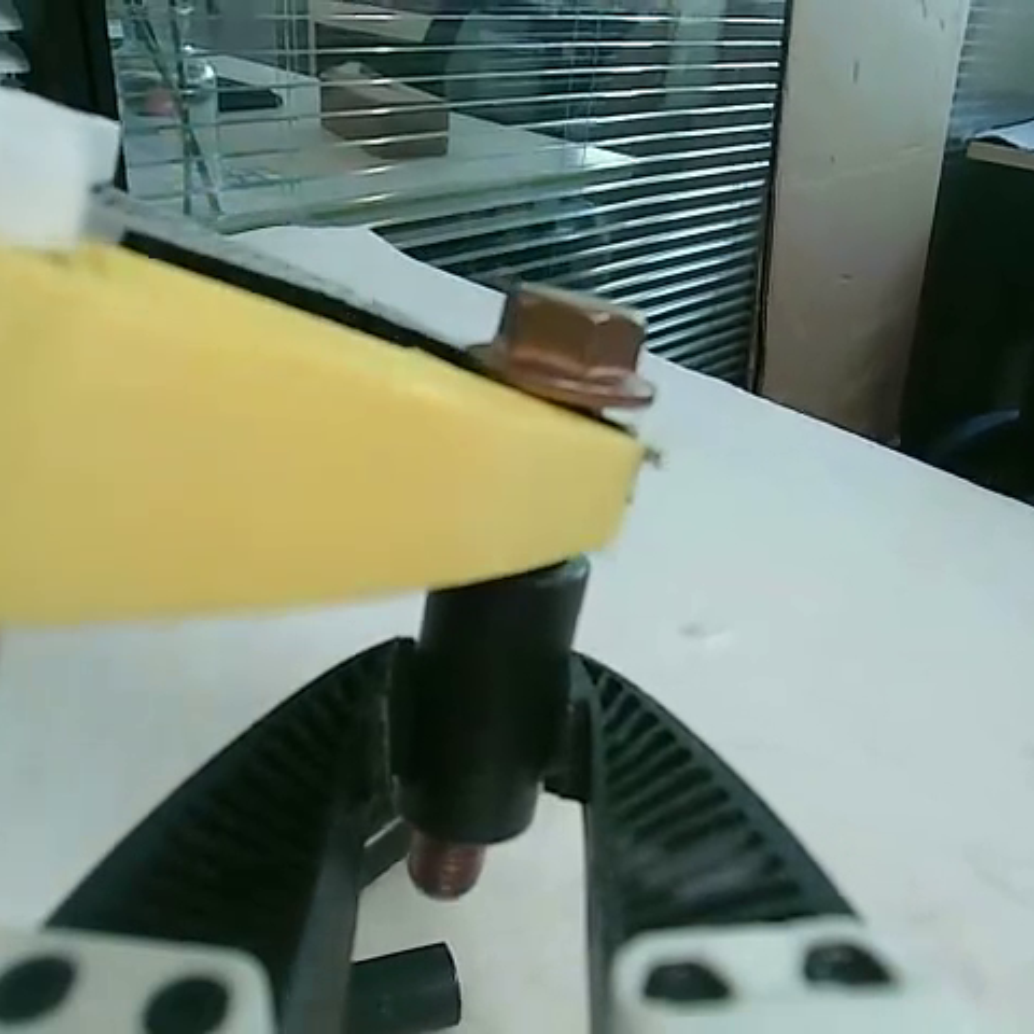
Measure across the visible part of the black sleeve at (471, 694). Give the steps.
Real span ≈ 2.3 cm
Endpoints: (394, 684), (569, 708)
Span in pixels = sqrt((569 - 394)^2 + (708 - 684)^2) = 177 px
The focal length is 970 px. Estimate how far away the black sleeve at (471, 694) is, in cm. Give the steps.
Depth = focal length * real span / span in pixels = 970 * 2.3 / 177 = 12.6 cm
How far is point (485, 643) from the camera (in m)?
0.118
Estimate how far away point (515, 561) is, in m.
0.101
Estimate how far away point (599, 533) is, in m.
0.115
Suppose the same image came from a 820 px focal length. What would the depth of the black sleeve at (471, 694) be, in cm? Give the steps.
Depth = focal length * real span / span in pixels = 820 * 2.3 / 177 = 10.7 cm
